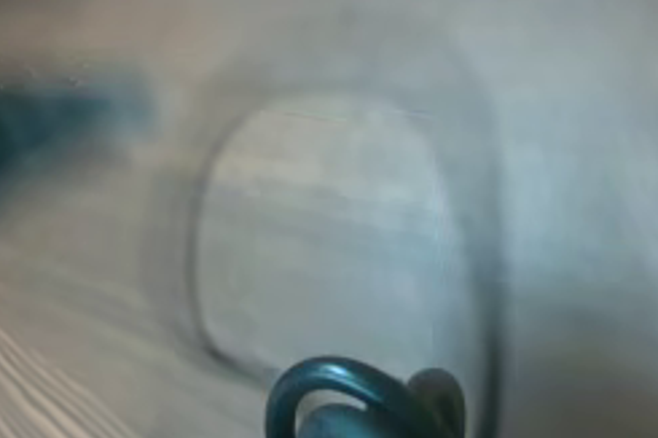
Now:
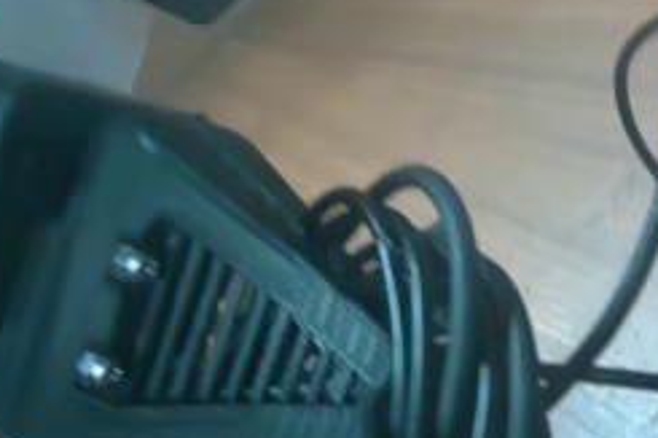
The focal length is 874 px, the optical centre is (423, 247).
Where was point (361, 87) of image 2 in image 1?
[93, 16]
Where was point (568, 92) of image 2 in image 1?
out of view
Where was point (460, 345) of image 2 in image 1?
moved
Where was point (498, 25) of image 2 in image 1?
out of view
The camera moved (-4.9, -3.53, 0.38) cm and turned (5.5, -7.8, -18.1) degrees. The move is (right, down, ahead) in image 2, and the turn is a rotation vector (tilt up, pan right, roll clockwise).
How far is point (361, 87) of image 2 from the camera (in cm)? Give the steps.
Same point in image 1: (93, 16)
Lens distortion: small
Without the rotation = (93, 16) rotated by (-5.5, 7.8, 18.1) degrees = (296, 42)
Parallax in x = 296 − 361 = -65 px
Pixels from centre = 296 − 423 = -127 px
Depth = (focal length × move right − pixels from centre × move ahead) / parallax = (874 × (-4.9) − (-127) × 0.38) / (-65) = (-4282.6 − (-48.26)) / (-65) = -4234.34 / (-65) = 65.1 cm
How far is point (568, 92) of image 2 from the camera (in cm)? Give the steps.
Same point in image 1: out of view, so can't triangulate
Depth ≈ 49.1 cm
